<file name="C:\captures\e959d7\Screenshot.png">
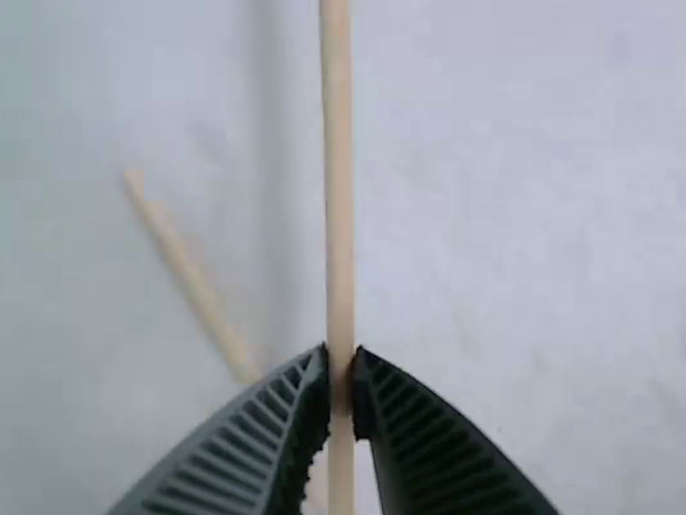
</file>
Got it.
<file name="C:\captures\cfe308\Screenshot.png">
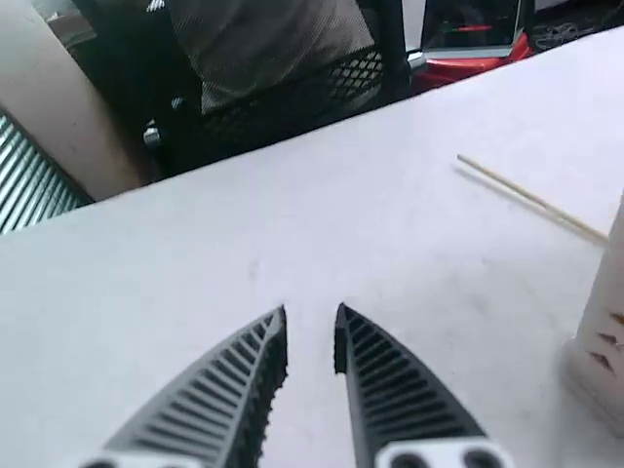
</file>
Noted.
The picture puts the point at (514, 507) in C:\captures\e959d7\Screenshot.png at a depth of 0.089 metres.
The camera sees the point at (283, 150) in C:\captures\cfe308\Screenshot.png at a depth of 0.386 metres.
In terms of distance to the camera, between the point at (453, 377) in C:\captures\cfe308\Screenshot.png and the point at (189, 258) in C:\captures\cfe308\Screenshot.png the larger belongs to the point at (189, 258) in C:\captures\cfe308\Screenshot.png.
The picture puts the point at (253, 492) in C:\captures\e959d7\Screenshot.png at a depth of 0.092 metres.
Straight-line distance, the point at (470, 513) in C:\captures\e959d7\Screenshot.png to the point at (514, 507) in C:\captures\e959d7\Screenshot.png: 0.007 metres.
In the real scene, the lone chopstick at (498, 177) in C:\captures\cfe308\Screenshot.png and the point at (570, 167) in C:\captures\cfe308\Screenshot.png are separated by 0.046 metres, point to point.
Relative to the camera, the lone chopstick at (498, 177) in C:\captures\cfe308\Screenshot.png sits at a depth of 0.307 metres.
